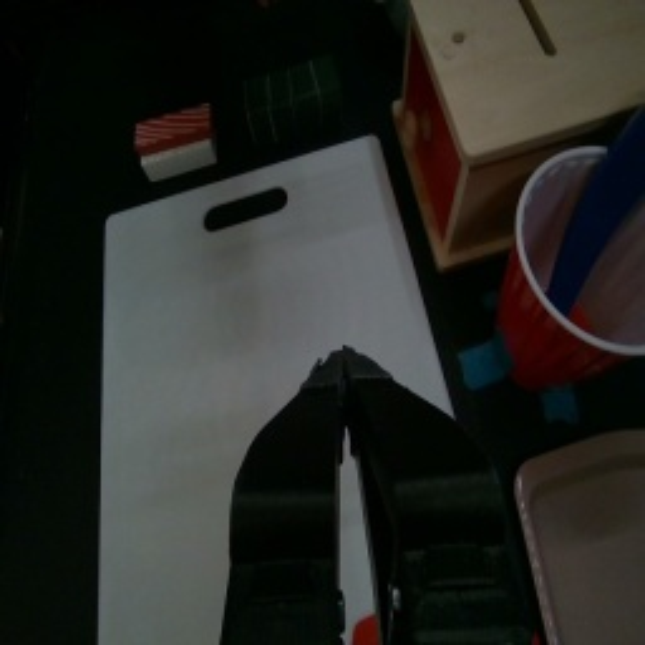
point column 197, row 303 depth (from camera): 35.2 cm
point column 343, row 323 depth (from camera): 33.2 cm
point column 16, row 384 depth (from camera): 34.6 cm
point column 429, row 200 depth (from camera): 34.5 cm
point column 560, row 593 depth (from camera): 25.8 cm
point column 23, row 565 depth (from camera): 29.7 cm
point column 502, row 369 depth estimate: 30.8 cm
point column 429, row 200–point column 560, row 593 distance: 24.0 cm
